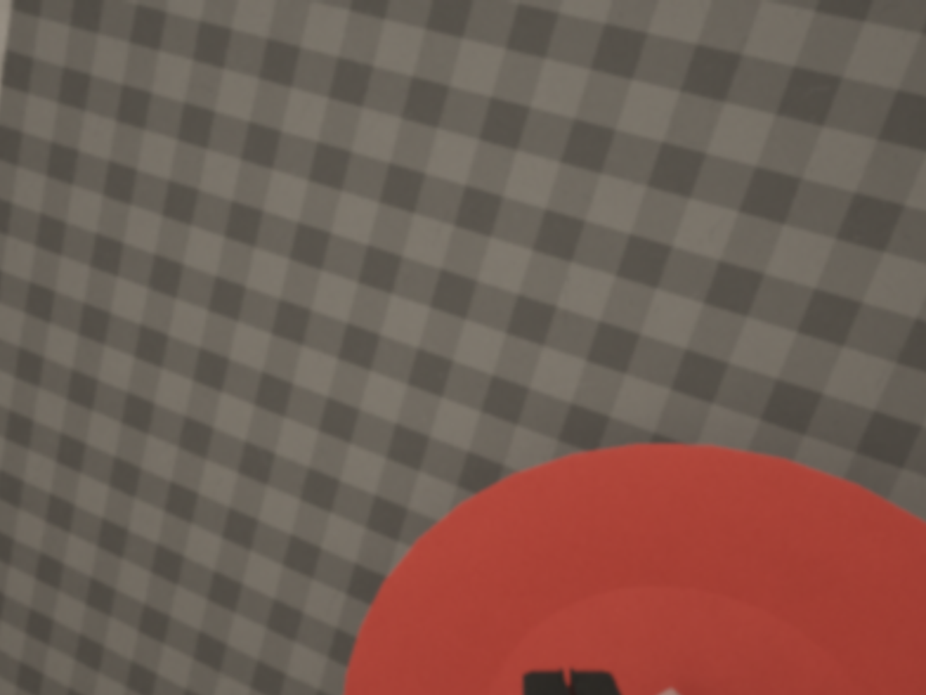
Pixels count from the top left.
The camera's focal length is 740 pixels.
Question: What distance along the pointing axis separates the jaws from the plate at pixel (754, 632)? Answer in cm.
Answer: 12.3

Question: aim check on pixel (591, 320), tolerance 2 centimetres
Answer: no

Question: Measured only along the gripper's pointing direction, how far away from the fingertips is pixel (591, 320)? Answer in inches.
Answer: 6.1

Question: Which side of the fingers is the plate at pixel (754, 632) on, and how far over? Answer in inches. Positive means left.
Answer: -3.4

